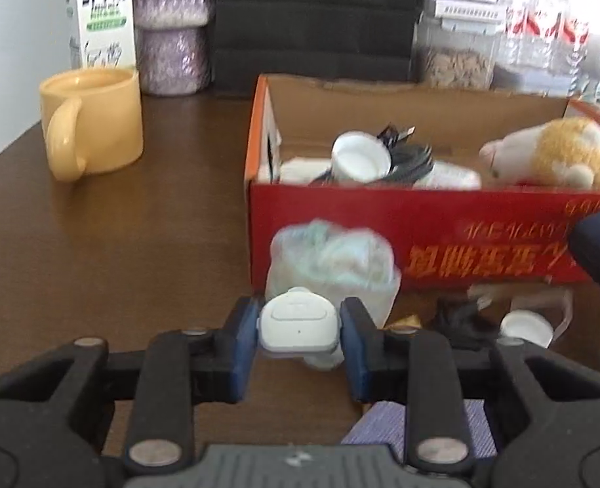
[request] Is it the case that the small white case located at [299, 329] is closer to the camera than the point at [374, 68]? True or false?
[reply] True.
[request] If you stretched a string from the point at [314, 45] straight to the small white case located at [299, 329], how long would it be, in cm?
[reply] 52.8
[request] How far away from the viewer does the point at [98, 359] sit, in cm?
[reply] 8.9
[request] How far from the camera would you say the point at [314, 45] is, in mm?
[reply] 586
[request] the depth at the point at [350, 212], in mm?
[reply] 250
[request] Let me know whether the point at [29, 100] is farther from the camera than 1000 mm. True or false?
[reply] False.
